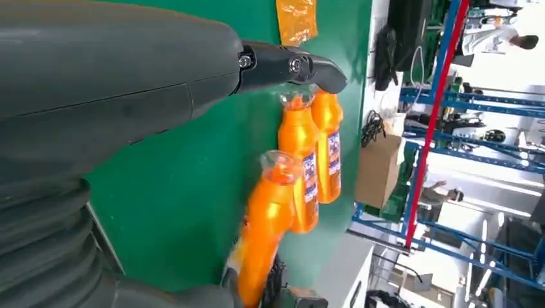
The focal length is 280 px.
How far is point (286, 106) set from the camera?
0.49 meters

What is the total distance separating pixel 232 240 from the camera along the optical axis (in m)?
0.46

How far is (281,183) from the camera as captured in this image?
0.41m

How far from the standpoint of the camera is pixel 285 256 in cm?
64.5
